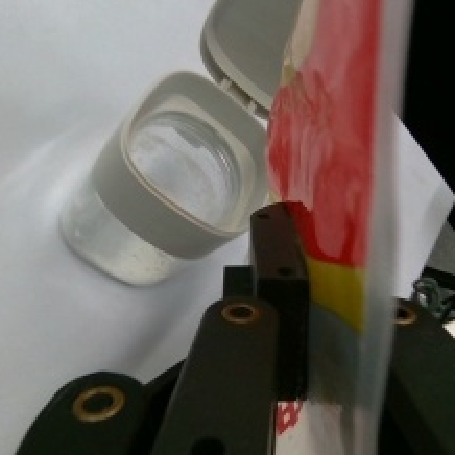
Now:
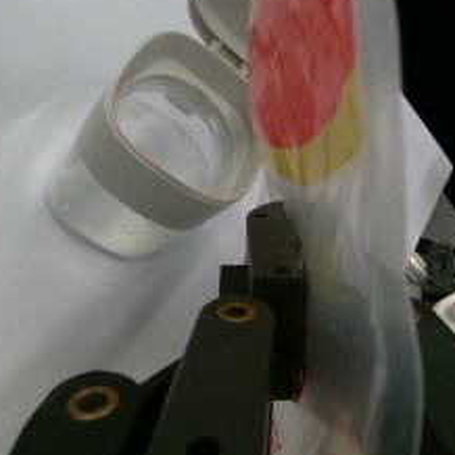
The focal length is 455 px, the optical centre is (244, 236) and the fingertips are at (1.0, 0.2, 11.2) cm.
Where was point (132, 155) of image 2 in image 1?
[143, 186]
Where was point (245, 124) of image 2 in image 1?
[252, 158]
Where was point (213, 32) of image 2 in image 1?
[223, 71]
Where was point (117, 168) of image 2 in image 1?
[129, 197]
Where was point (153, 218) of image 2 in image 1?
[162, 247]
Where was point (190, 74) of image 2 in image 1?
[201, 110]
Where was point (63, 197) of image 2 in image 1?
[76, 225]
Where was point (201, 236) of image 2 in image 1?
[208, 266]
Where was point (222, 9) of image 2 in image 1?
[231, 50]
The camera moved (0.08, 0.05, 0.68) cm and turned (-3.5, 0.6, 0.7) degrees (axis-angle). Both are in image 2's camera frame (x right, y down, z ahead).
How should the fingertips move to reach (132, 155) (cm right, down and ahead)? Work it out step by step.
Match in image 1: (143, 186)
Lens distortion: small
Corrected for the turn = (143, 186) rotated by (3.5, -0.6, -0.7) degrees = (136, 159)
Disparity in x = 136 - 132 = 4 px, too small to triangulate
Depth ≈ 17.5 cm
Right of the camera = (x - centre x) · depth / focal length = (132 - 244) · 17.5 / 455 = -4.3 cm
Down from the camera = (y - centre y) · depth / focal length = (155 - 236) · 17.5 / 455 = -3.1 cm
From the fingertips = (right, down, depth) - fingertips = (-4.3, -3.1, 17.5) - (1.0, 0.2, 11.2) = (-5.3, -3.3, 6.3) cm
Between the fingers? no
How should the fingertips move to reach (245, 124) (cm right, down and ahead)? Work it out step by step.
Match in image 1: (252, 158)
Lens distortion: small
Corrected for the turn = (252, 158) rotated by (3.5, -0.6, -0.7) degrees = (246, 129)
Disparity in y = 129 - 124 = 5 px, too small to triangulate
Depth ≈ 22.8 cm
Right of the camera = (x - centre x) · depth / focal length = (245 - 244) · 22.8 / 455 = 0.1 cm
Down from the camera = (y - centre y) · depth / focal length = (124 - 236) · 22.8 / 455 = -5.6 cm
From the fingertips = (right, down, depth) - fingertips = (0.1, -5.6, 22.8) - (1.0, 0.2, 11.2) = (-0.9, -5.8, 11.6) cm
Between the fingers? no
